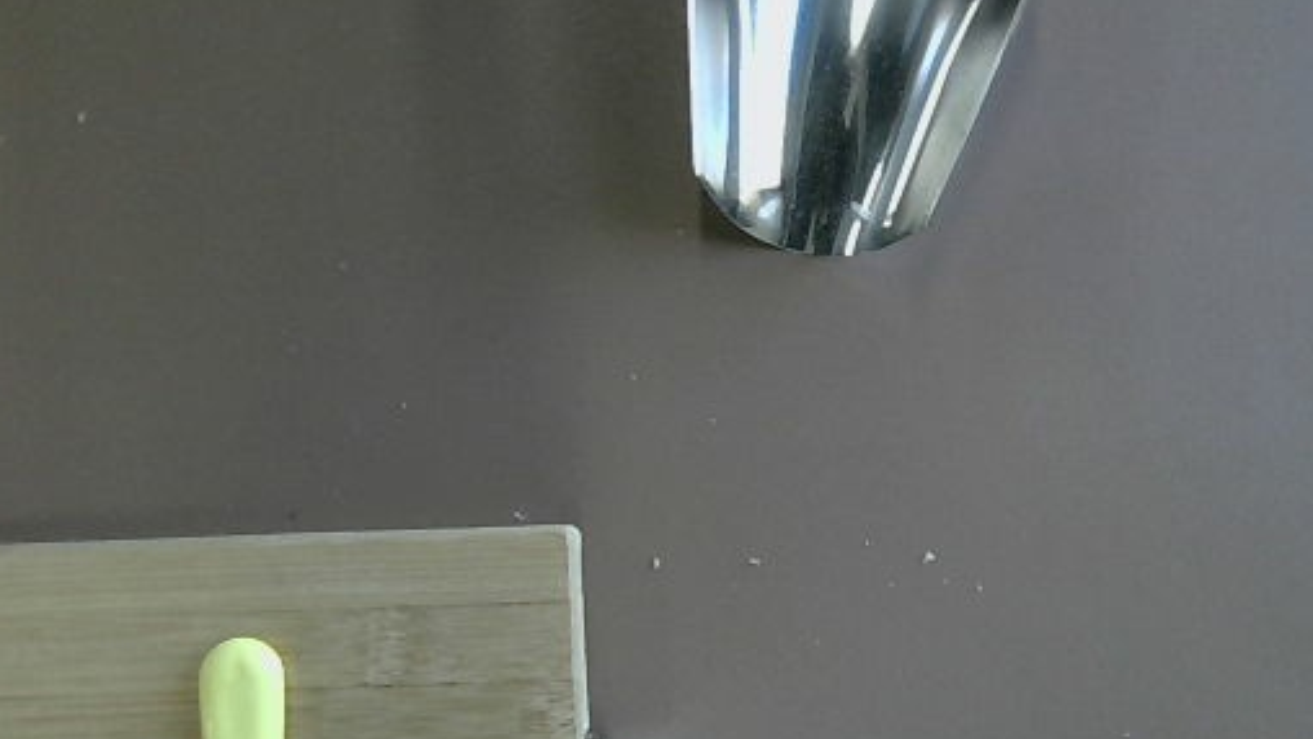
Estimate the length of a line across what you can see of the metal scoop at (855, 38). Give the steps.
True span ≈ 8.8 cm
Edges: (688, 38), (1009, 38)
Apparent span = 1009 − 688 = 321 px
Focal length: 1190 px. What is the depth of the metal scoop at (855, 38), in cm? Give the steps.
Depth = focal length × true span ÷ apparent span = 1190 × 8.8 ÷ 321 = 32.6 cm
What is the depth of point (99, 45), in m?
0.35
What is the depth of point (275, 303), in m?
0.35
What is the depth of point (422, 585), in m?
0.34
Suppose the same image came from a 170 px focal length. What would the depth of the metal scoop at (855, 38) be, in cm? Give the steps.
Depth = focal length × true span ÷ apparent span = 170 × 8.8 ÷ 321 = 4.7 cm
